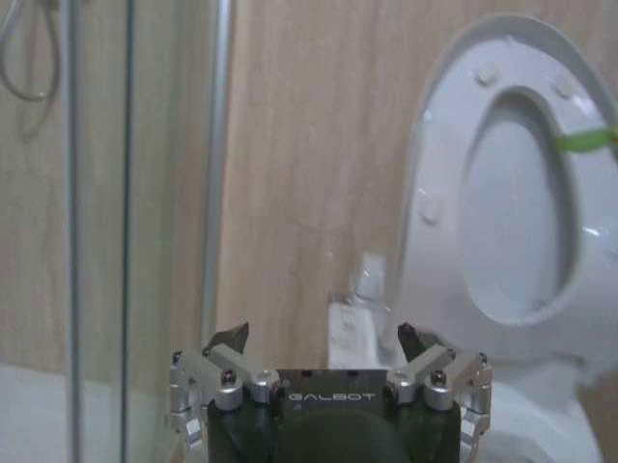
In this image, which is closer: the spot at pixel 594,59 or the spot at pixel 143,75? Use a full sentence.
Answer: Depth-wise, of the spot at pixel 594,59 and the spot at pixel 143,75, the nearer is the spot at pixel 143,75.
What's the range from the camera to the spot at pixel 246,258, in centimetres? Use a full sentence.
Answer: Seen from the camera, the spot at pixel 246,258 lies at a depth of 91.7 centimeters.
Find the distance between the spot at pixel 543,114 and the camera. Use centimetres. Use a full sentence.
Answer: In this image, the depth of the spot at pixel 543,114 is roughly 55.8 centimeters.
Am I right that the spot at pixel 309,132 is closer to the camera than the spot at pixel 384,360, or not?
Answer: nope
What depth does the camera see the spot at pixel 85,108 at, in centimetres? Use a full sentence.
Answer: From the lens, the spot at pixel 85,108 is about 43.1 centimeters away.
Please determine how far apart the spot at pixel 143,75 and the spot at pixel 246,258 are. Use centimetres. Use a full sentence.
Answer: The vector from the spot at pixel 143,75 to the spot at pixel 246,258 has a length of 49.0 centimeters.
